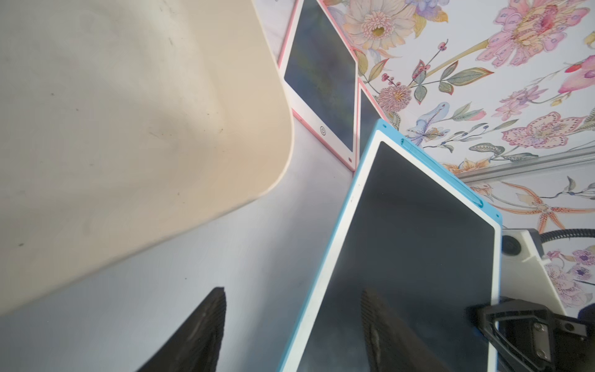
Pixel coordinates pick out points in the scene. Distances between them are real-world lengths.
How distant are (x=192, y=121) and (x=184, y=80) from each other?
3.1 cm

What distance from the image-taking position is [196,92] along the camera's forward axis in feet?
0.55

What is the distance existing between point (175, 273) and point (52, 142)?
9.3cm

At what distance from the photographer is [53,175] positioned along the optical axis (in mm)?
105

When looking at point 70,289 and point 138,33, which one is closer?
point 70,289

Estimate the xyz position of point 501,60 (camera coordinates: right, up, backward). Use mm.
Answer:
(436, 239, -438)

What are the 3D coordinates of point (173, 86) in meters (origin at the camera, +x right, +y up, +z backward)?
(-0.091, 0.067, -0.156)

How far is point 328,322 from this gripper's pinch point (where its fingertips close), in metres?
0.06

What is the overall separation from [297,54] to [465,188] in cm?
26.4

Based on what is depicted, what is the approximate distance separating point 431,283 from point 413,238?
0.130 ft

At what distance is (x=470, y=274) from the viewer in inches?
8.18

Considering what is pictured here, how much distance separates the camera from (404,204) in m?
0.20

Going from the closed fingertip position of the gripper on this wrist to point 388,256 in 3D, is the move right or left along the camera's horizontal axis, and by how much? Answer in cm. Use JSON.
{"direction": "right", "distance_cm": 7.9}

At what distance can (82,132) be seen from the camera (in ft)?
0.38

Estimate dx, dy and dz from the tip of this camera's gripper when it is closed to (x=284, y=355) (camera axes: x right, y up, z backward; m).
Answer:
(-0.006, -0.048, -0.031)

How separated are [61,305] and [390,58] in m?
0.58

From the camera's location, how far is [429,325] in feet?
0.57

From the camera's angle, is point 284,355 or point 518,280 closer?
point 284,355

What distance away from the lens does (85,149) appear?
0.12 metres

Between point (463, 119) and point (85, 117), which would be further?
point (463, 119)

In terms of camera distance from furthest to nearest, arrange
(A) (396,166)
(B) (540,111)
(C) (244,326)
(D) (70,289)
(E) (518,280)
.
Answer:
(B) (540,111) → (E) (518,280) → (A) (396,166) → (C) (244,326) → (D) (70,289)

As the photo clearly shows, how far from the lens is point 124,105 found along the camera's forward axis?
0.435ft

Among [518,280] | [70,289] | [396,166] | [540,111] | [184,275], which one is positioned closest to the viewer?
[70,289]

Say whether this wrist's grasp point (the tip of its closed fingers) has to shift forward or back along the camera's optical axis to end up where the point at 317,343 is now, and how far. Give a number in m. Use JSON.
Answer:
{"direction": "forward", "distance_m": 0.039}

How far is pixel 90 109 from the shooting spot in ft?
0.40

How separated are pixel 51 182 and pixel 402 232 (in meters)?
0.24

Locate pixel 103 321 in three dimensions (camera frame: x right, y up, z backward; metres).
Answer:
(-0.101, -0.069, -0.110)
